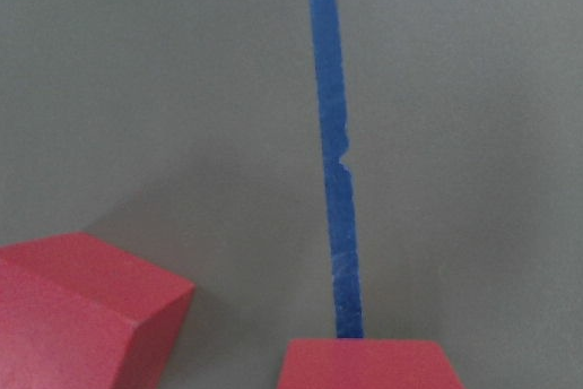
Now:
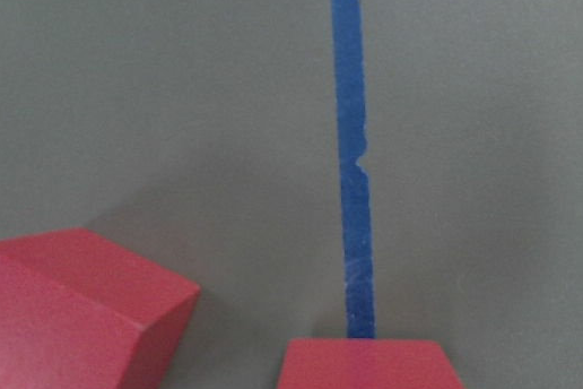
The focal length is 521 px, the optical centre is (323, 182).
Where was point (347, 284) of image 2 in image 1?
[334, 277]
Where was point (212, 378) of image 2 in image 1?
[210, 371]
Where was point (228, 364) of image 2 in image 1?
[224, 357]
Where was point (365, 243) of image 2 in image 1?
[351, 238]
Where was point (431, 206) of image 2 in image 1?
[412, 200]
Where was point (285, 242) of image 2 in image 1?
[274, 239]
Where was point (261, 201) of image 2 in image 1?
[250, 201]
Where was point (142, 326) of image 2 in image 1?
[137, 322]
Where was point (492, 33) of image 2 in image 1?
[465, 31]
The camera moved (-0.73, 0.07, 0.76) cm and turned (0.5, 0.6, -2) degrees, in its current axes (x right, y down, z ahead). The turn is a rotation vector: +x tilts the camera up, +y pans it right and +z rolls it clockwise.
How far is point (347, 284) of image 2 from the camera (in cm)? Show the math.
Same point in image 1: (334, 277)
Lens distortion: small
Without the rotation = (334, 277) rotated by (-0.5, -0.6, 2) degrees = (325, 282)
Disparity in x = 325 - 347 = -22 px
Pixels from centre = 325 - 323 = 2 px
Depth = (focal length * move right - pixels from centre * move ahead) / disparity = (521 * (-0.73) - 2 * 0.76) / (-22) = (-380.33 - 1.52) / (-22) = -381.85 / (-22) = 17.4 cm
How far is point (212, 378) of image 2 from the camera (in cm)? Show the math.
Same point in image 1: (210, 371)
Lens distortion: small
Without the rotation = (210, 371) rotated by (-0.5, -0.6, 2) degrees = (197, 372)
Disparity in x = 197 - 212 = -15 px
Pixels from centre = 197 - 323 = -126 px
Depth = (focal length * move right - pixels from centre * move ahead) / disparity = (521 * (-0.73) - (-126) * 0.76) / (-15) = (-380.33 - (-95.76)) / (-15) = -284.57 / (-15) = 19.0 cm
